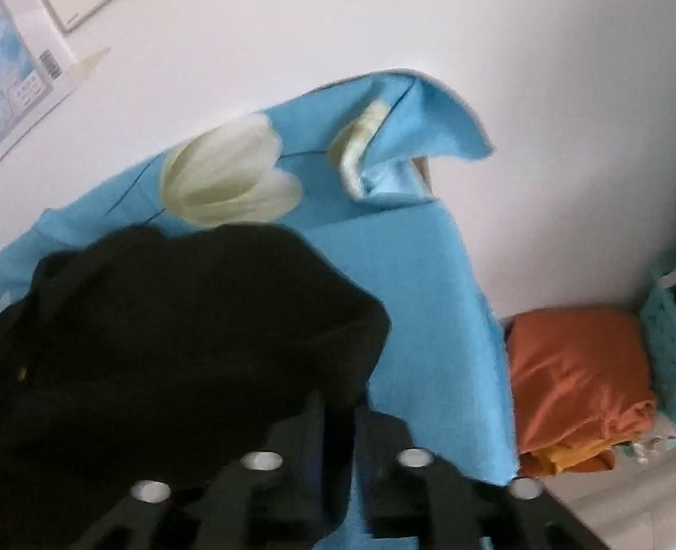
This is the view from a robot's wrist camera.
Relative to the camera, the white wall at x=538, y=66 sits at a depth of 192 millimeters.
The distance between the lens and pixel x=381, y=407 is 132 millimeters.
The direct distance between the white wall at x=538, y=66 and pixel x=381, y=407 works out to 237 millimeters.
Between pixel x=394, y=408 and pixel x=630, y=187, the distance is 341 millimeters.
Comparing pixel x=394, y=408 and pixel x=303, y=307, the more distant object is pixel x=303, y=307.
Relative to the camera, pixel x=251, y=333 sits at a depth of 150 millimeters.
The depth gap between pixel x=630, y=187 and the farther pixel x=604, y=237 is 65 millimeters.
